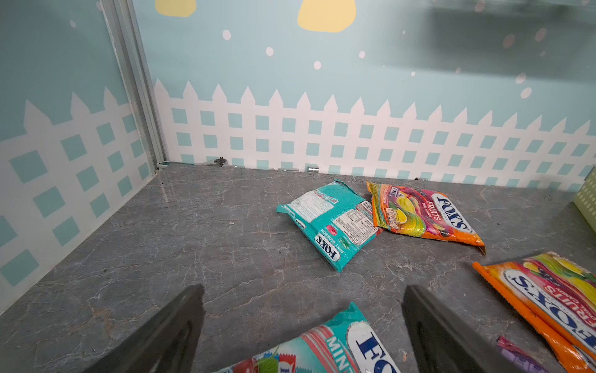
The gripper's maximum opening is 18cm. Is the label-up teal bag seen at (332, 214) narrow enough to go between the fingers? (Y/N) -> Y
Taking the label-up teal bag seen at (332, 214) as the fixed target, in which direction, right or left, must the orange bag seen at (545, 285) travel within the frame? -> left
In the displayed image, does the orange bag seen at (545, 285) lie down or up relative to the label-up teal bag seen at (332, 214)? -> down
